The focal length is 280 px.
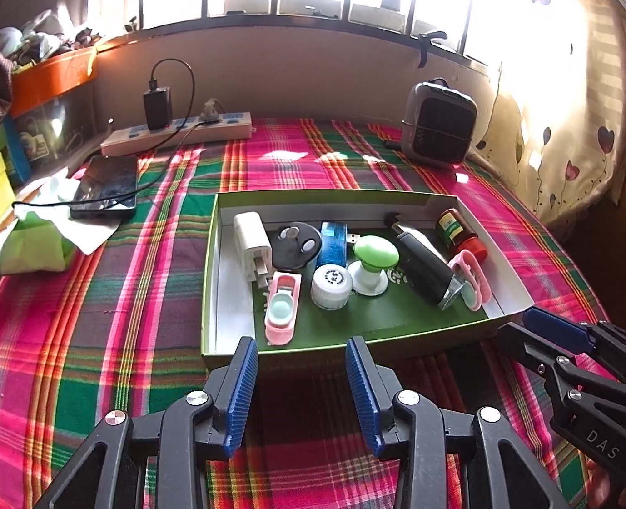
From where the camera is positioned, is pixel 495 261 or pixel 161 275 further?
pixel 495 261

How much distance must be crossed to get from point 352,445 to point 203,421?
99 mm

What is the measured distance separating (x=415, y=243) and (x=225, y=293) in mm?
149

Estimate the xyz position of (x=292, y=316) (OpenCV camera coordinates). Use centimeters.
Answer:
(-1.2, 3.6, 16.1)

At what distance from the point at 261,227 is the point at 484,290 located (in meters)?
0.187

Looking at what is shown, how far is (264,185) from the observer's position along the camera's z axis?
301mm

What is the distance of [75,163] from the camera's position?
34.5cm

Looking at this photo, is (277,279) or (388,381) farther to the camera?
(277,279)

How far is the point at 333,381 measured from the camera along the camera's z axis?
0.154m

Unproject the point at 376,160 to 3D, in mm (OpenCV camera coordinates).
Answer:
(95, -140, 393)

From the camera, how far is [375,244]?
0.647 ft

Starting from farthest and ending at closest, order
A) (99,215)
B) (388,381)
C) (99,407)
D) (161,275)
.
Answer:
1. (99,215)
2. (161,275)
3. (99,407)
4. (388,381)

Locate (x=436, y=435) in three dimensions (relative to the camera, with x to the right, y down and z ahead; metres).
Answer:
(0.033, 0.047, 0.057)

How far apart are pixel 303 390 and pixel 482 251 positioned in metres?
0.192

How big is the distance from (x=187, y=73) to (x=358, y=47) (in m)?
0.345

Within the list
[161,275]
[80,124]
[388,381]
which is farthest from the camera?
[80,124]

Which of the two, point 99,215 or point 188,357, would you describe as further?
point 99,215

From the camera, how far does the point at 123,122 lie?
464 mm

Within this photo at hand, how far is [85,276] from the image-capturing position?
0.600ft

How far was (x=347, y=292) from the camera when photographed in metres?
0.183

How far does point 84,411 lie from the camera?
0.109m

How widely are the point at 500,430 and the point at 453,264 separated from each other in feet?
0.567

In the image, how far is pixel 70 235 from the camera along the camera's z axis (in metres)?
0.167
